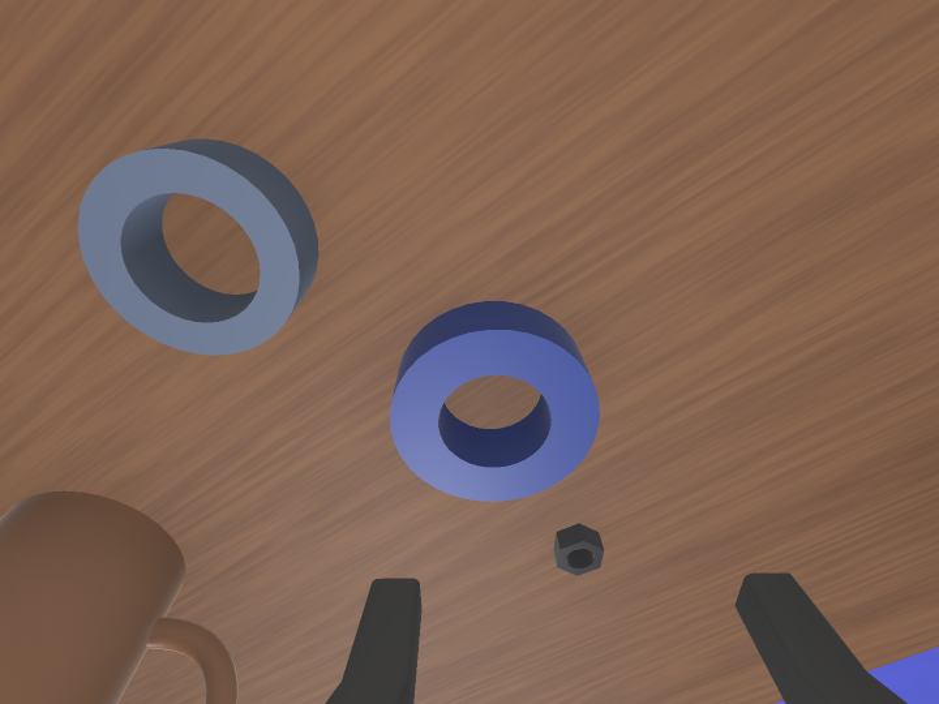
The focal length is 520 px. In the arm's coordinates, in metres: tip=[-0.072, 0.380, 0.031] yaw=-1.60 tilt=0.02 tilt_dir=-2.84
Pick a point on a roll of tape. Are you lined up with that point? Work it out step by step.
Roll of tape: pixel (501, 450)
Going straight down, the gripper lands at: (536, 401)
Error right in the picture ~ -0.012 m
Error up in the picture ~ -0.010 m
Picture right, in the arm's axes = (cos(yaw), sin(yaw)) = (cos(-1.60), sin(-1.60)) = (-0.029, -1.000)
Picture up, in the arm's axes = (-sin(yaw), cos(yaw)) = (1.000, -0.029)
Move = error right * picture right + error up * picture up = -0.012 * (-0.029, -1.000) + (-0.010) * (1.000, -0.029) = (-0.010, 0.012) m
Goal = tip + move = (-0.072, 0.380) + (-0.010, 0.012) = (-0.082, 0.392) m
Length of the move = sqrt((-0.010)**2 + 0.012**2) = 0.016 m
Lined up (within 0.02 m)? 0.016 < 0.02, so yes
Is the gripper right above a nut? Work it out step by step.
Nut: pixel (579, 557)
Going straight down, the gripper lands at: (536, 401)
Error right in the picture ~ 0.019 m
Error up in the picture ~ -0.067 m
Picture right, in the arm's axes = (cos(yaw), sin(yaw)) = (cos(-1.60), sin(-1.60)) = (-0.029, -1.000)
Picture up, in the arm's axes = (-sin(yaw), cos(yaw)) = (1.000, -0.029)
Move = error right * picture right + error up * picture up = 0.019 * (-0.029, -1.000) + (-0.067) * (1.000, -0.029) = (-0.068, -0.017) m
Goal = tip + move = (-0.072, 0.380) + (-0.068, -0.017) = (-0.140, 0.363) m
Length of the move = sqrt((-0.068)**2 + (-0.017)**2) = 0.070 m
Lined up (within 0.02 m)? 0.070 >= 0.02, so no
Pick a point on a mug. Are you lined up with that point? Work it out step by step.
Mug: pixel (93, 602)
Going straight down, the gripper lands at: (536, 401)
Error right in the picture ~ -0.137 m
Error up in the picture ~ -0.048 m
Picture right, in the arm's axes = (cos(yaw), sin(yaw)) = (cos(-1.60), sin(-1.60)) = (-0.029, -1.000)
Picture up, in the arm's axes = (-sin(yaw), cos(yaw)) = (1.000, -0.029)
Move = error right * picture right + error up * picture up = -0.137 * (-0.029, -1.000) + (-0.048) * (1.000, -0.029) = (-0.044, 0.138) m
Goal = tip + move = (-0.072, 0.380) + (-0.044, 0.138) = (-0.116, 0.518) m
Length of the move = sqrt((-0.044)**2 + 0.138**2) = 0.145 m
Lined up (within 0.02 m)? 0.145 >= 0.02, so no
